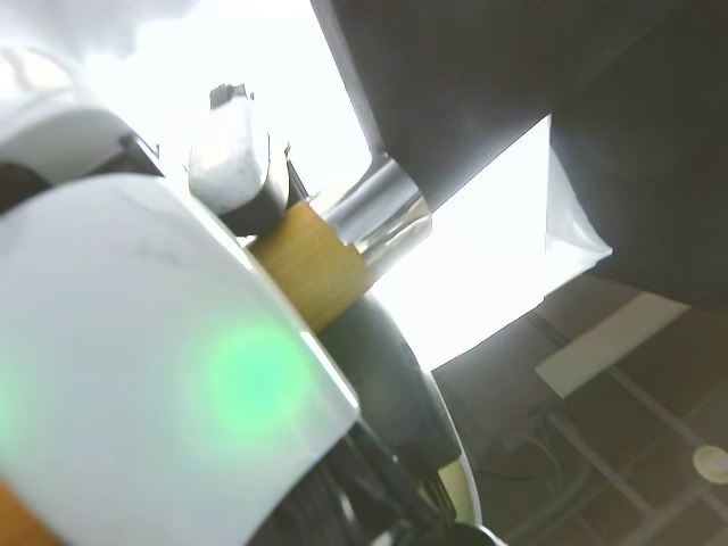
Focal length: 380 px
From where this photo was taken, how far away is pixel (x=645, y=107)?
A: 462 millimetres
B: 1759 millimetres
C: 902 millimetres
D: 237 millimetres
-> A
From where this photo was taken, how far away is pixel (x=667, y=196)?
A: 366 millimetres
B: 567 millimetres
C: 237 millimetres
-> B
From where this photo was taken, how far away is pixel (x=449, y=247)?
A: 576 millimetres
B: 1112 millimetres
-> A
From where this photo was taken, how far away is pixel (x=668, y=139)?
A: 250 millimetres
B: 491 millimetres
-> B
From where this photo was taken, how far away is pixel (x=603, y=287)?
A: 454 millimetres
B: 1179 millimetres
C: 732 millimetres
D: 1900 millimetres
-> D
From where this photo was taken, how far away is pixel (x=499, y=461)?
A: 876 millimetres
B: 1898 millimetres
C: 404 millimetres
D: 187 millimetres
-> B
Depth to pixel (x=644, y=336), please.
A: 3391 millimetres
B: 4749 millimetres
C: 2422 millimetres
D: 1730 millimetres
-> D
